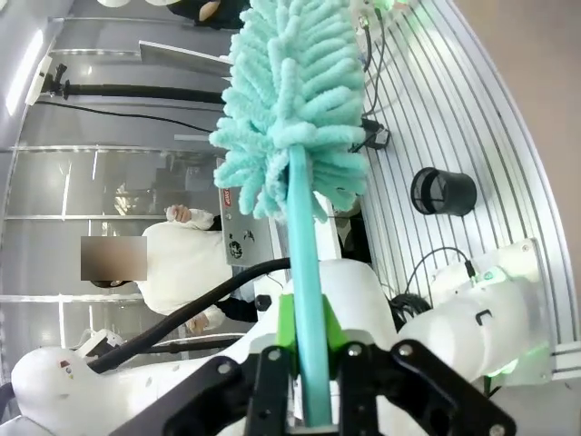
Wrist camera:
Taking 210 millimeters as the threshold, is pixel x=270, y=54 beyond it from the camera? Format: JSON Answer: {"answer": false}
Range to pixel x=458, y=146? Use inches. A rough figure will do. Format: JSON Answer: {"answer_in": 22}
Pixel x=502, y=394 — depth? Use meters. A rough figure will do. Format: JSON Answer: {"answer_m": 0.44}
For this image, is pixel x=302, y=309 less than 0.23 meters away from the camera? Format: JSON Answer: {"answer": true}
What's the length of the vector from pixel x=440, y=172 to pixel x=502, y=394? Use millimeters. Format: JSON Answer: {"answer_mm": 417}
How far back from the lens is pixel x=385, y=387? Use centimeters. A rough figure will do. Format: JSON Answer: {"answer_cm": 11}
